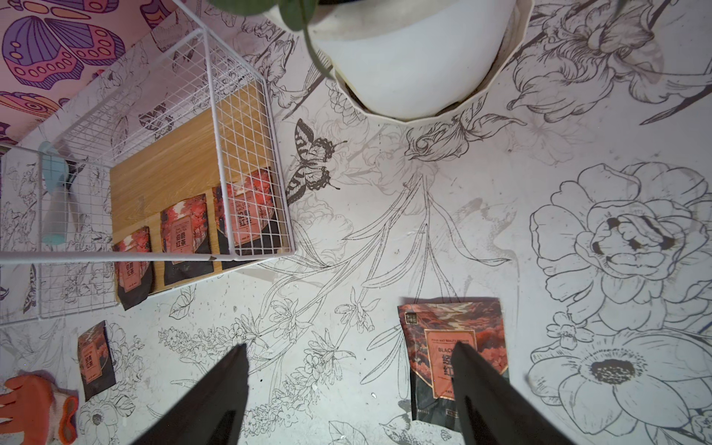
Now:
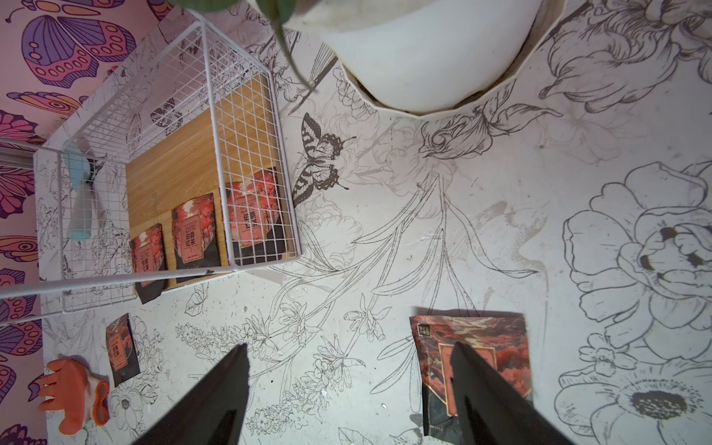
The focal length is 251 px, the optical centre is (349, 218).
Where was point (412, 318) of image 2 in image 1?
[399, 307]
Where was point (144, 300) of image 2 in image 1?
[126, 306]
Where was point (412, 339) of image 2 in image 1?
[400, 327]
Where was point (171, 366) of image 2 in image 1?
[151, 374]
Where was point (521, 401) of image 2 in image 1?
on the gripper
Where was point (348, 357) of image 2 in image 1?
[339, 350]
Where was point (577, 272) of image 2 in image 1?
[543, 258]
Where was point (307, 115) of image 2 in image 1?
[300, 120]
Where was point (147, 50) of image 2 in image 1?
[138, 56]
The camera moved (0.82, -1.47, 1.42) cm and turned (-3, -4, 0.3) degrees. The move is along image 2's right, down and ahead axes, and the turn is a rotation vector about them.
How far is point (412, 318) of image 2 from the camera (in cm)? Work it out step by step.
Match in image 1: (399, 307)
Lens distortion: small
With the camera's turn undone = (399, 307) rotated by (3, 4, -0.3) degrees = (417, 293)
Parallax in y = 293 − 318 = -25 px
Pixels from centre = 293 − 218 = 75 px
Depth = (focal length × move down − pixels from centre × move ahead) ÷ parallax = (251 × (-1.47) − 75 × 1.42) ÷ (-25) = (-368.97 − 106.5) ÷ (-25) = -475.47 ÷ (-25) = 19.0 cm
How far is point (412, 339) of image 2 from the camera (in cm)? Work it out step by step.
Match in image 1: (400, 327)
Lens distortion: small, but non-square pixels can throw off triangulation
Estimated depth ≈ 20.4 cm
